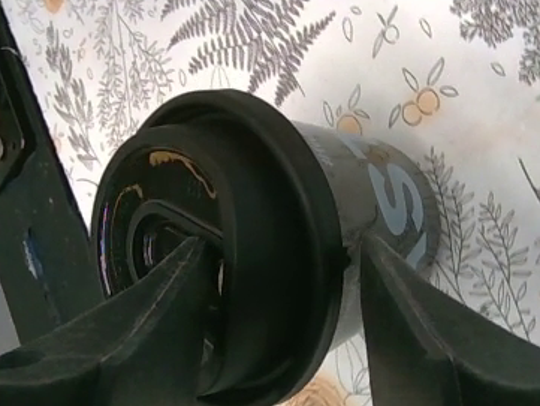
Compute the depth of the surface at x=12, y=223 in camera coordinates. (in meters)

I'd say 0.453 meters.

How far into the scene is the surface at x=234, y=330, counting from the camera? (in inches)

Estimated at 5.1 inches.

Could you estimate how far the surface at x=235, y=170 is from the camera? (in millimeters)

Roughly 136 millimeters.

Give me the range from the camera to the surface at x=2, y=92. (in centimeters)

44.0 centimeters.

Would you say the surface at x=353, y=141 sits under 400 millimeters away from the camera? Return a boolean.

true

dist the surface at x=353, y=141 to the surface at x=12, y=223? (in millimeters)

About 345 millimeters apart.

